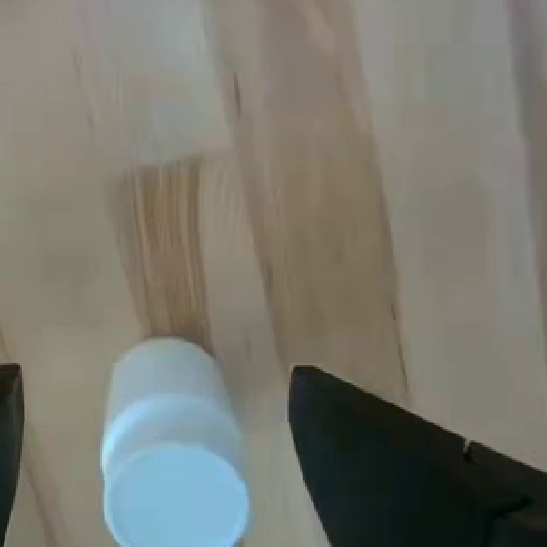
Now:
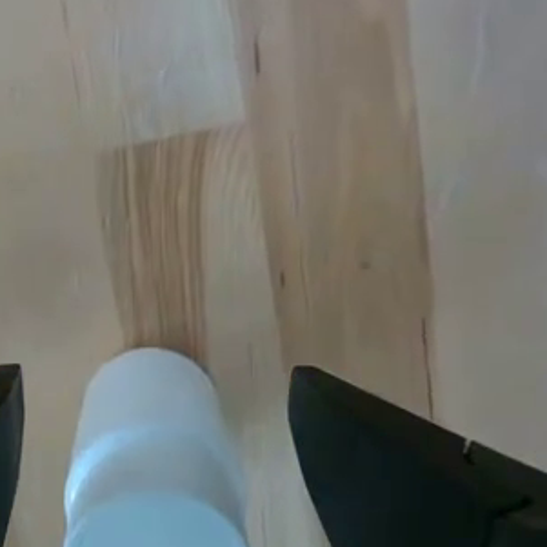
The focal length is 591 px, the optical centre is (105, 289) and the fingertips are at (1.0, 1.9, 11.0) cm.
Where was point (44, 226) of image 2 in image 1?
[69, 241]
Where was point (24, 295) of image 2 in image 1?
[55, 299]
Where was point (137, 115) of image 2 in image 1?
[141, 145]
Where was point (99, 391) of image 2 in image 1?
[122, 374]
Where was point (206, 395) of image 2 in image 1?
[212, 373]
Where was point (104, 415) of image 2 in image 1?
[128, 393]
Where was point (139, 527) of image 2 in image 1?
[161, 476]
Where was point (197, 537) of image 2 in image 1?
[207, 482]
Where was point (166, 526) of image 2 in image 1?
[183, 474]
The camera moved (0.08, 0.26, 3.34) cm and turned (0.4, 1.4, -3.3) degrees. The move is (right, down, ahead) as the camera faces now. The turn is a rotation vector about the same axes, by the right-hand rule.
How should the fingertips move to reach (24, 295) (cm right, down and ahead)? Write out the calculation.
Same point in image 1: (55, 299)
Lens distortion: small
Without the rotation = (55, 299) rotated by (-0.4, -1.4, 3.3) degrees = (40, 300)
Disparity in x = 40 − 24 = 16 px
Pixels from centre = 40 − 105 = -65 px
Depth = (focal length × move right − pixels from centre × move ahead) ÷ disparity = (591 × 0.08 − (-65) × 3.34) ÷ 16 = (47.28 − (-217.1)) ÷ 16 = 264.38 ÷ 16 = 16.5 cm
Right of the camera = (x − centre x) × depth ÷ focal length = (24 − 105) × 16.5 ÷ 591 = -2.3 cm
Down from the camera = (y − centre y) × depth ÷ focal length = (295 − 289) × 16.5 ÷ 591 = 0.2 cm
Offset = (right, down, depth) − fingertips = (-2.3, 0.2, 16.5) − (1.0, 1.9, 11.0) = (-3.3, -1.7, 5.5) cm
Would the fingertips close on that exact spot? no
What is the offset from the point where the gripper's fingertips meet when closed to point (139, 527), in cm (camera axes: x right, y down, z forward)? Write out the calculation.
Same point in image 1: (161, 476)
Lens distortion: small
Without the rotation = (161, 476) rotated by (-0.4, -1.4, 3.3) degrees = (136, 483)
Disparity in y = 483 − 527 = -44 px
Pixels from centre = 483 − 289 = 194 px
Depth = (focal length × move down − pixels from centre × move ahead) ÷ disparity = (591 × 0.26 − 194 × 3.34) ÷ (-44) = (153.66 − 647.96) ÷ (-44) = -494.3 ÷ (-44) = 11.2 cm
Right of the camera = (x − centre x) × depth ÷ focal length = (139 − 105) × 11.2 ÷ 591 = 0.6 cm
Down from the camera = (y − centre y) × depth ÷ focal length = (527 − 289) × 11.2 ÷ 591 = 4.5 cm
Offset = (right, down, depth) − fingertips = (0.6, 4.5, 11.2) − (1.0, 1.9, 11.0) = (-0.4, 2.6, 0.2) cm
Would the fingertips close on that exact spot? no
